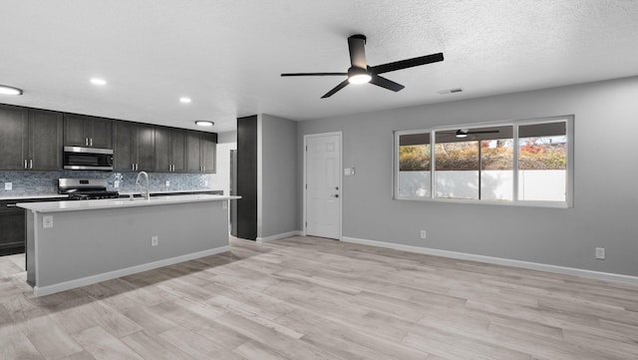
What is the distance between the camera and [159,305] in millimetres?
2879

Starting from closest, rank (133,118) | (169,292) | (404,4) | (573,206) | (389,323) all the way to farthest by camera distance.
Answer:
(404,4) < (389,323) < (169,292) < (573,206) < (133,118)

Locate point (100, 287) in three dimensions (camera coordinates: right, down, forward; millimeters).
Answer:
(-2399, 1180, 3342)

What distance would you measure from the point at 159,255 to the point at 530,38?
482 centimetres

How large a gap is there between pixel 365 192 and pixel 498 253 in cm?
227

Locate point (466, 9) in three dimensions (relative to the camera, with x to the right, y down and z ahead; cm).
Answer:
(106, -122, 219)

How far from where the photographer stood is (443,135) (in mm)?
4926

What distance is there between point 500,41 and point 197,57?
2.84 metres

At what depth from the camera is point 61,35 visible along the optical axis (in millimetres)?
2568

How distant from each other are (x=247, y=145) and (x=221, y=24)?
363 cm

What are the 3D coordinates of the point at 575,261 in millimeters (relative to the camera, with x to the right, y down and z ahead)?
(3255, 1037, 3865)

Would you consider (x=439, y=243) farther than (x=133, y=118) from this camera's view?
No

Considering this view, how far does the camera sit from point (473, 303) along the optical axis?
2961 millimetres

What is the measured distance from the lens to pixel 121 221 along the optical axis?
376cm

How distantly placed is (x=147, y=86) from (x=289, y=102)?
1.98m

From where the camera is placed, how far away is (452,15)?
2271 mm

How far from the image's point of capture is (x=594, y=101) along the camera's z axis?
377cm

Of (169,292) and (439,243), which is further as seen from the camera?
(439,243)

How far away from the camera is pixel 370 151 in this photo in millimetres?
5531

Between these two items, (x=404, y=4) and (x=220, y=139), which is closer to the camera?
(x=404, y=4)

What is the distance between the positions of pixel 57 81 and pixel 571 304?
20.4 ft

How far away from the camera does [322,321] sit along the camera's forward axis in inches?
102

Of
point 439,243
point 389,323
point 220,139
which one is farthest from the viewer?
point 220,139
